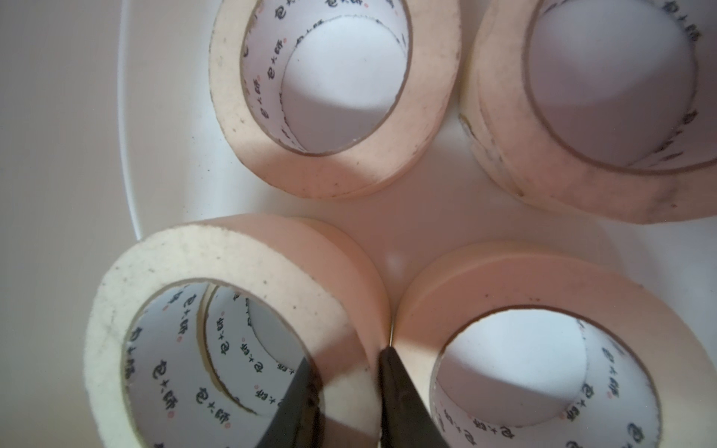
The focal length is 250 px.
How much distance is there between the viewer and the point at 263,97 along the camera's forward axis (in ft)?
0.43

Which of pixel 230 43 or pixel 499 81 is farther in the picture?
pixel 230 43

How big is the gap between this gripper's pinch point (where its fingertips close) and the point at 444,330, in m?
0.04

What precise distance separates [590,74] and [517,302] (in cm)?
10.6

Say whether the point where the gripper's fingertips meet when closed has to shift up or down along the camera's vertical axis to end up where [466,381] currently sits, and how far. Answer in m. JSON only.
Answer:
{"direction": "down", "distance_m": 0.033}

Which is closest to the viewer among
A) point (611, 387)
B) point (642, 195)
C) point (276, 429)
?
point (276, 429)

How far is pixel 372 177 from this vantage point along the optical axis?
0.11 metres

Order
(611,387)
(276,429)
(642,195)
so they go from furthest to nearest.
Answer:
(611,387) → (642,195) → (276,429)

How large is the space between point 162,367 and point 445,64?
0.544 feet

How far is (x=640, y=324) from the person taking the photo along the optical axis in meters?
0.09

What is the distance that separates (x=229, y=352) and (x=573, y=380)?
18.0 cm

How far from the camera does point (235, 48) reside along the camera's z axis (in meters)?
0.12

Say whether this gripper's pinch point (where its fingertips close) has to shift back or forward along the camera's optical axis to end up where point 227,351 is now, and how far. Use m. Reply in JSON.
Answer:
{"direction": "forward", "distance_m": 0.040}

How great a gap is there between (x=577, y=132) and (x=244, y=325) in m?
0.20

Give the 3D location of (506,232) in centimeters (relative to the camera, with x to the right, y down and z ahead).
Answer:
(8.1, 0.6, 13.1)

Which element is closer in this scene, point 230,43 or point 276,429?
point 276,429

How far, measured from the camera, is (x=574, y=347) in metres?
0.13

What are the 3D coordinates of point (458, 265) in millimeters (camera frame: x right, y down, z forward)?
(46, 18, 109)

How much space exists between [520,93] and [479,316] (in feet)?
0.26

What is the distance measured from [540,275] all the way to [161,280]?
13.5cm

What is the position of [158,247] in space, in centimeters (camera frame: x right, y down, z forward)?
(-6.6, 0.9, 8.6)

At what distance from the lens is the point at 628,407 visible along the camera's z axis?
101 mm

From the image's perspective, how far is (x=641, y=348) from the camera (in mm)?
89

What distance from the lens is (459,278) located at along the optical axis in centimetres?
10.0

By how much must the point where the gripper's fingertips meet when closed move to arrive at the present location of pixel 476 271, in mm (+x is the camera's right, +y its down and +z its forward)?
(48, -32, 2)

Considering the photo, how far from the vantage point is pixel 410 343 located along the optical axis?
10.4 cm

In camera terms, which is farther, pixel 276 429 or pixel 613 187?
pixel 613 187
